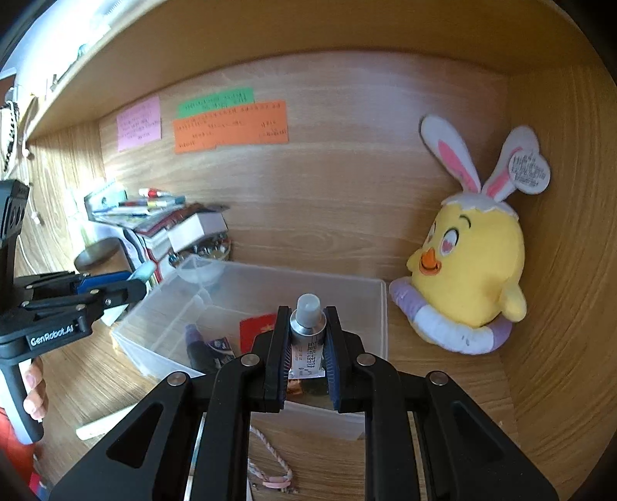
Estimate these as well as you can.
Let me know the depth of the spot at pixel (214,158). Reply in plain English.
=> The distance between the lens and the spot at pixel (214,158) is 340 millimetres.
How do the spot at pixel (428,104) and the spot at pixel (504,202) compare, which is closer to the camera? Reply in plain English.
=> When the spot at pixel (428,104) and the spot at pixel (504,202) are compared by distance to the camera, the closer is the spot at pixel (504,202).
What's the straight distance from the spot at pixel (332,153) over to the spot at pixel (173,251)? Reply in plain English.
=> The distance from the spot at pixel (332,153) to the spot at pixel (173,251) is 288 millimetres.
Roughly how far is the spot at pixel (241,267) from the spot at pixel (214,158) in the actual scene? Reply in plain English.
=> The distance of the spot at pixel (241,267) from the spot at pixel (214,158) is about 190 millimetres.
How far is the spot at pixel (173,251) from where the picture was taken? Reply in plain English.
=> In this image, the depth of the spot at pixel (173,251) is roughly 350 millimetres.
